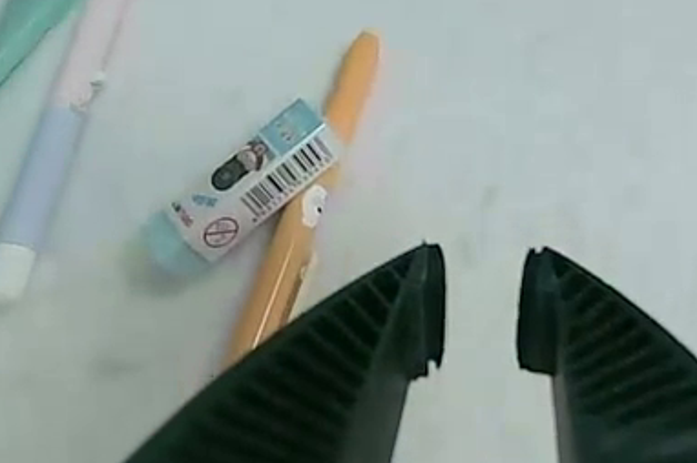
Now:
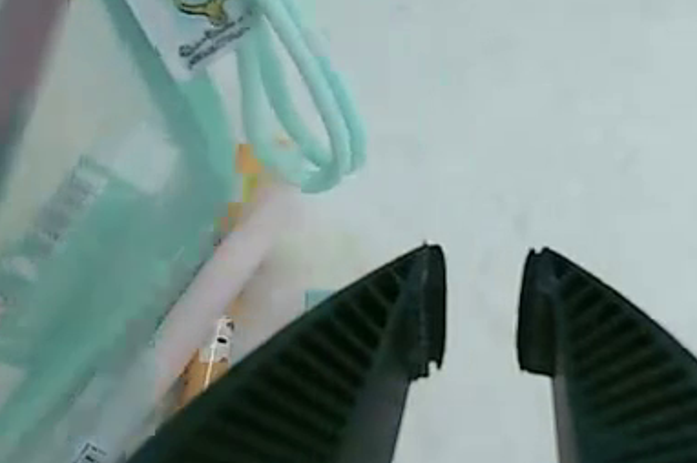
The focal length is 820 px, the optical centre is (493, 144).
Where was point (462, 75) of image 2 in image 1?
[689, 67]
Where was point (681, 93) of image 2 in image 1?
out of view
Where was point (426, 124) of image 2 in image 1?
[648, 111]
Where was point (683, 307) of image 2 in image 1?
out of view
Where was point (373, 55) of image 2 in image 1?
[600, 32]
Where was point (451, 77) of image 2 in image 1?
[678, 67]
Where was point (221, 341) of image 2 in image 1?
hidden
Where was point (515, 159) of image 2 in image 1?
out of view
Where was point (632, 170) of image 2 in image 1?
out of view
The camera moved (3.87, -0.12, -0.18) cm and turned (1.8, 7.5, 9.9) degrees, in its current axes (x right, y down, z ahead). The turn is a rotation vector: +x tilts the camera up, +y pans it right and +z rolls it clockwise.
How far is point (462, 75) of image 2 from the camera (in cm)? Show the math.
Match in image 1: (689, 67)
Lens distortion: small
Corrected for the turn = (689, 67) rotated by (-1.8, -7.5, -9.9) degrees = (565, 72)
Parallax in x = 565 - 462 = 103 px
Pixels from centre = 565 - 493 = 72 px
Depth = (focal length * move right - pixels from centre * move ahead) / parallax = (820 * 3.87 - 72 * (-0.18)) / 103 = (3173.4 - (-12.96)) / 103 = 3186.36 / 103 = 30.9 cm
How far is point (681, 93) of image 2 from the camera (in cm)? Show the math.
Match in image 1: out of view, so can't triangulate
Depth by eye ≈ 30.9 cm
